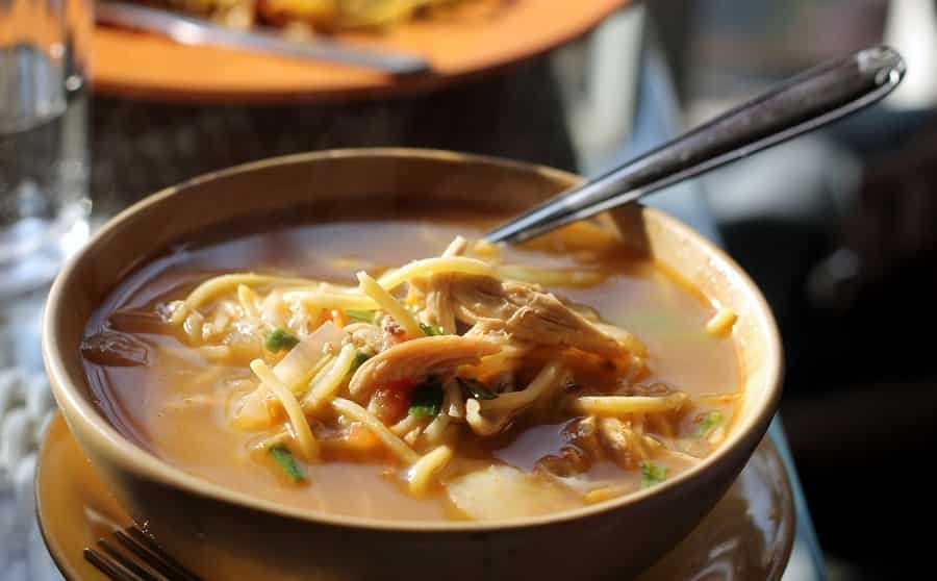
Query: distance camera the shredded chicken located at (527, 314)
A. 42.4 cm
B. 157.9 cm
C. 101.8 cm
D. 65.7 cm
Result: A
Query: Length of the brown bowl rim located at (323, 518)?
A. 21.2 cm
B. 14.9 cm
C. 10.5 cm
Result: B
Query: How far is the brown bowl rim located at (323, 518) from me, looking through this camera?
A. 21.7 cm
B. 35.2 cm
C. 13.4 cm
Result: B
Query: i need the depth for the metal spoon
A. 45.9 cm
B. 5.5 cm
C. 22.6 cm
D. 11.1 cm
Result: A
